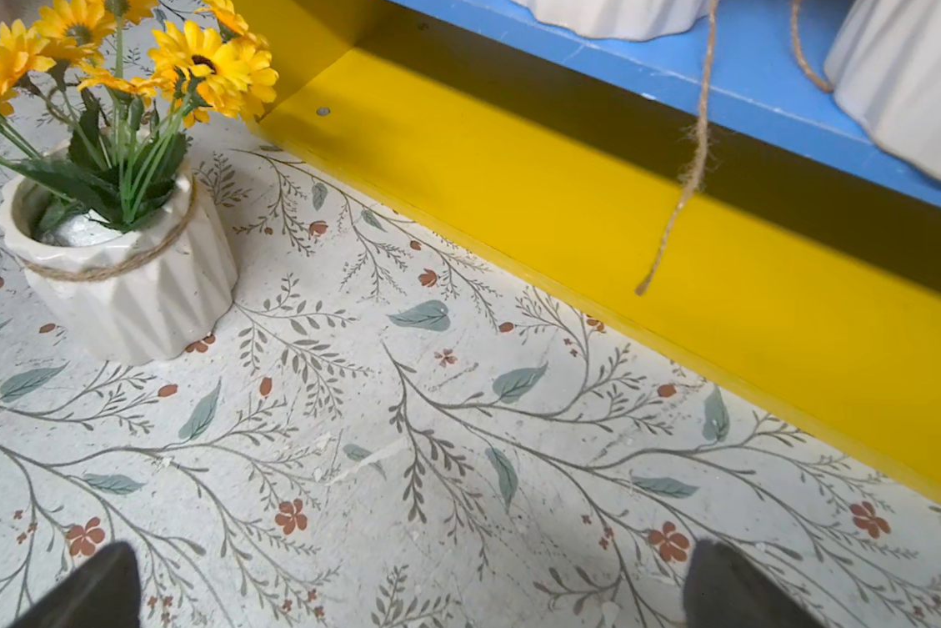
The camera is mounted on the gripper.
Query: If this photo were printed and then turned round through a half circle, which side would the sunflower pot at (139, 292) be on, left or right?
Result: Right.
Query: Which way should the camera pan to bring the sunflower pot at (139, 292) to the middle of the frame: left or right?
Result: Left.
